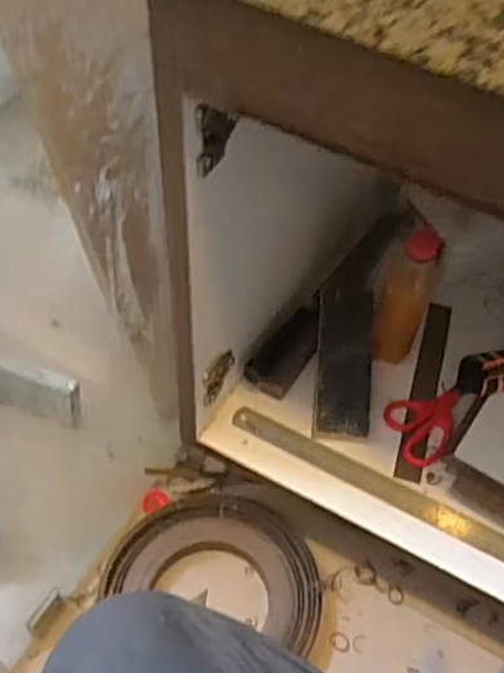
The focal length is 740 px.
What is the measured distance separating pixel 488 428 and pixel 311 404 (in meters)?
0.186

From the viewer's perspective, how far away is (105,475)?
92.2 cm

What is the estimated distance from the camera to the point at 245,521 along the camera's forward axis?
822mm

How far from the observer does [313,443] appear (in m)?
0.761

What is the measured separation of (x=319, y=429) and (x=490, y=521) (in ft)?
0.635

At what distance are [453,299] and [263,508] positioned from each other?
344 mm

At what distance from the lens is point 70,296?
1.109m

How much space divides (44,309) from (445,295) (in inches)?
22.03

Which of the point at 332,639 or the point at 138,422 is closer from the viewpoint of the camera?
the point at 332,639

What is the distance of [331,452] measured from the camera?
754 millimetres

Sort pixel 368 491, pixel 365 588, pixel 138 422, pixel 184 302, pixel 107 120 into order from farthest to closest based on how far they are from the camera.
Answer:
pixel 138 422, pixel 365 588, pixel 368 491, pixel 184 302, pixel 107 120

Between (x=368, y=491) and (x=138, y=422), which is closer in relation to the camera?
(x=368, y=491)

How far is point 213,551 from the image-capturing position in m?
0.815

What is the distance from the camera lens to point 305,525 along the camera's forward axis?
2.828 feet

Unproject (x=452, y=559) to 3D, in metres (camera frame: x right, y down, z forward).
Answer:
(0.194, 0.216, 0.699)

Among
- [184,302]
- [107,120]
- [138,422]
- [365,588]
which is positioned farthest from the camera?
[138,422]

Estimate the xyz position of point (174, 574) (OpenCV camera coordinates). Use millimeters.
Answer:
(-85, 259, 801)

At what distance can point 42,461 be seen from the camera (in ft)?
2.978

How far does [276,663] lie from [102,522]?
43.3cm

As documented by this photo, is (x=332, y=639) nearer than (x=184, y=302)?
No

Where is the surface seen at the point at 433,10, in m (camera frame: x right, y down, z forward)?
(0.075, -0.134, 0.305)

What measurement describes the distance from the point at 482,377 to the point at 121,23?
0.501 meters

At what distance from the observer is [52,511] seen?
0.887m
